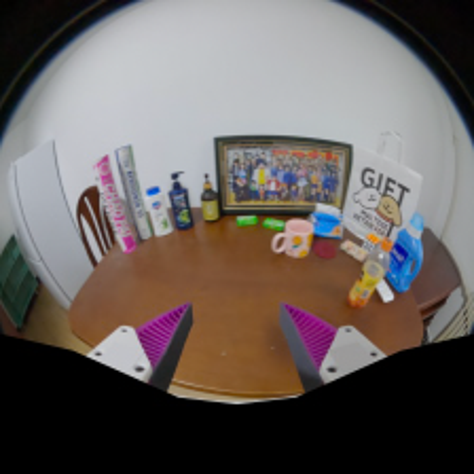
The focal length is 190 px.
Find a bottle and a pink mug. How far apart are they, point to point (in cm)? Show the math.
Bottle: at (375, 265), depth: about 32.3 cm
Pink mug: at (299, 233), depth: about 54.2 cm
Offset across the image: about 14.1 cm
Depth offset = 54.2 - 32.3 = 21.9 cm
Distance = sqrt(offset across the image^2 + depth offset^2) = sqrt(14.1^2 + 21.9^2) = 26.0 cm
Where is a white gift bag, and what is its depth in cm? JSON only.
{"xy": [381, 195], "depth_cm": 51.1}
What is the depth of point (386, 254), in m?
0.308
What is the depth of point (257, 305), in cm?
45.0
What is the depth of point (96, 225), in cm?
87.1
